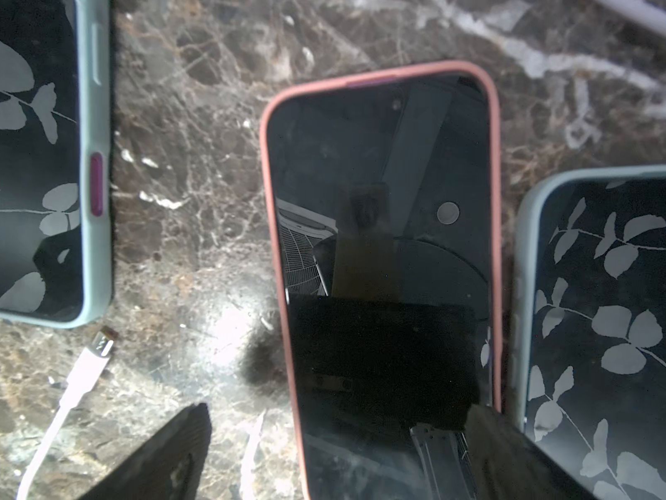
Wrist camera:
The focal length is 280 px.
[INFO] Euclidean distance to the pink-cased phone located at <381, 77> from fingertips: 104 mm
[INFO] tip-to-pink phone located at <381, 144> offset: Right: 14 mm, then up: 77 mm, then forward: 33 mm
